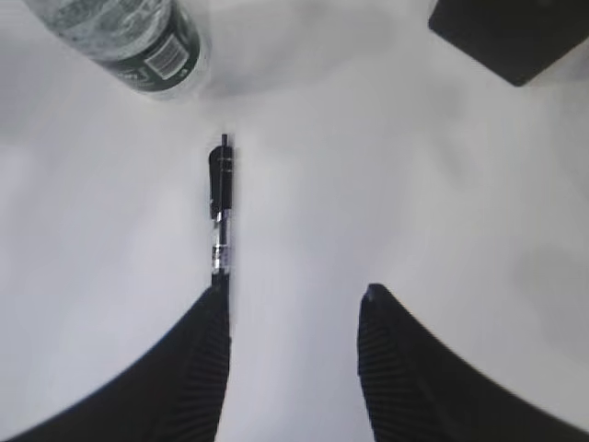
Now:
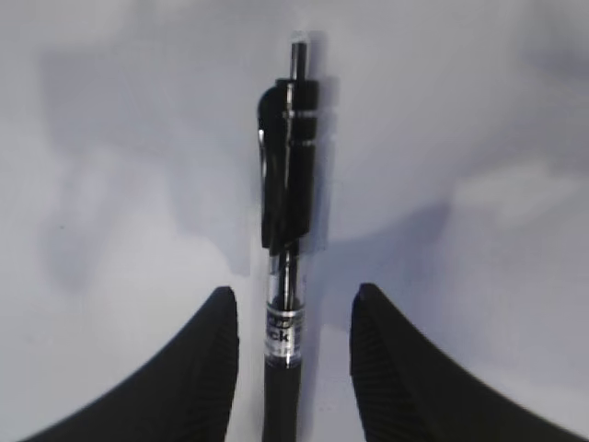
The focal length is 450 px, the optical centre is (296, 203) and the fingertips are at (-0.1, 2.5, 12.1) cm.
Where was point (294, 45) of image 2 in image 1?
[223, 135]
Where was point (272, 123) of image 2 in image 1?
[214, 162]
